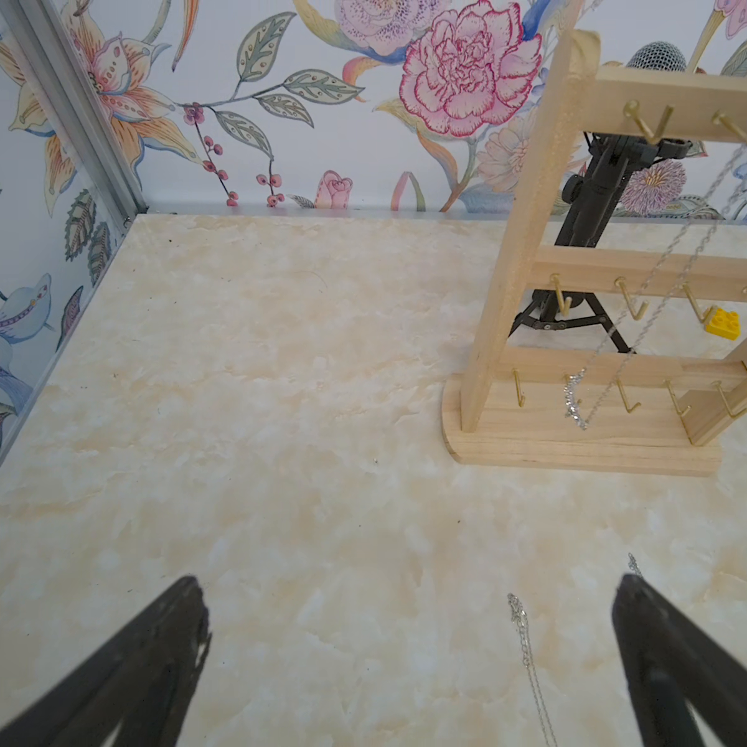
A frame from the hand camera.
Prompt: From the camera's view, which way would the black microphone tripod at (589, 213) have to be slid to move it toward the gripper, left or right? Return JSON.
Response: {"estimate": "left"}

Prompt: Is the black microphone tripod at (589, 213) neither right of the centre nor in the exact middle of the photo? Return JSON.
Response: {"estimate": "no"}

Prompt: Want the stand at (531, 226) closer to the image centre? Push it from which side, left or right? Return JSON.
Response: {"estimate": "right"}

